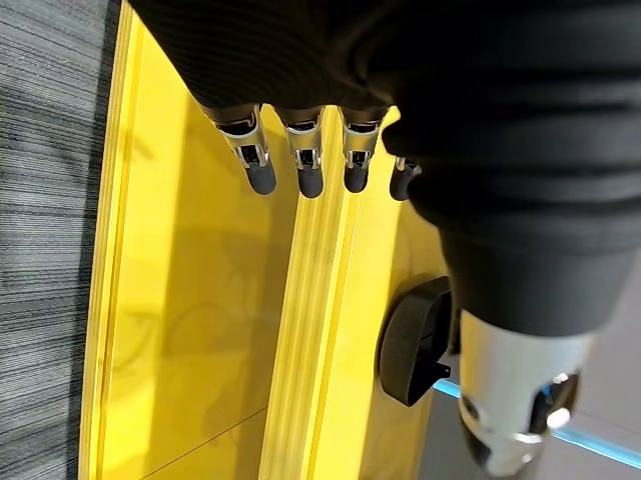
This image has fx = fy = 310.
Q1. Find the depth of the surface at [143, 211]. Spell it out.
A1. Forty-eight centimetres.

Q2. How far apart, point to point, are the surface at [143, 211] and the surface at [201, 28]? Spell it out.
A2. Forty-eight centimetres.

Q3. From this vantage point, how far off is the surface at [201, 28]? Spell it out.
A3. Seven centimetres.

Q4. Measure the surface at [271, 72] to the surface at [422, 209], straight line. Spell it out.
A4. Five centimetres.

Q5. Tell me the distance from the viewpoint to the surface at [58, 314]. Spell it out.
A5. Fifty-nine centimetres.

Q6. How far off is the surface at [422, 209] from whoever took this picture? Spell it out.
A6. Seven centimetres.

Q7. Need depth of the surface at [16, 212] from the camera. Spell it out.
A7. Fifty-one centimetres.

